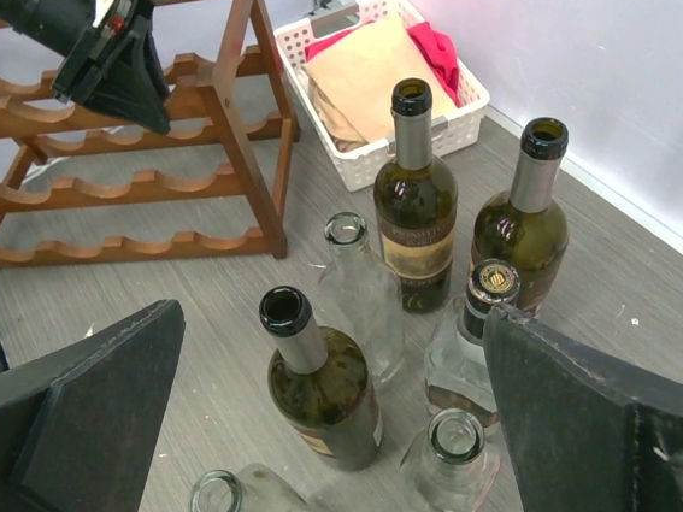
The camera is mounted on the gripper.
Turn the image a quarter turn anticlockwise: which of the labelled bottle at (318, 375) or the wine bottle at (414, 182) is then nearer the right-hand edge?
a. the labelled bottle
b. the wine bottle
a. the labelled bottle
Is 'go right' good advice for getting the gripper to the wine bottle at (414, 182), judging by the camera view?
a. no
b. yes
b. yes
Suppose the image is a map with north at the top. Is the wine bottle at (414, 182) north of the labelled bottle at (318, 375)?
a. no
b. yes
b. yes
